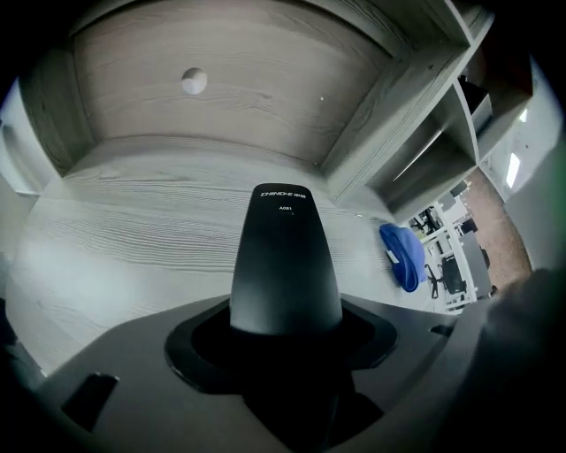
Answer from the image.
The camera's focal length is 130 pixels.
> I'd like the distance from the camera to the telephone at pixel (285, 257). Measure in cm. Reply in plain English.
Measured from the camera, the telephone at pixel (285, 257) is 8.0 cm away.
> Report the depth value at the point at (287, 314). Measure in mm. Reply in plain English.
The range from the camera to the point at (287, 314) is 63 mm.
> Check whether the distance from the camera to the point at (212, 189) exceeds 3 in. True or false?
True
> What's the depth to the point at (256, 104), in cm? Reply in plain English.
The estimated depth of the point at (256, 104) from the camera is 18.4 cm.
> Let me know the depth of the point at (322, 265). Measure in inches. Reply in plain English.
The depth of the point at (322, 265) is 3.2 in.
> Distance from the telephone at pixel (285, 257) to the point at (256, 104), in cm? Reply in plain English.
The direct distance between the point at (256, 104) and the telephone at pixel (285, 257) works out to 26.0 cm.
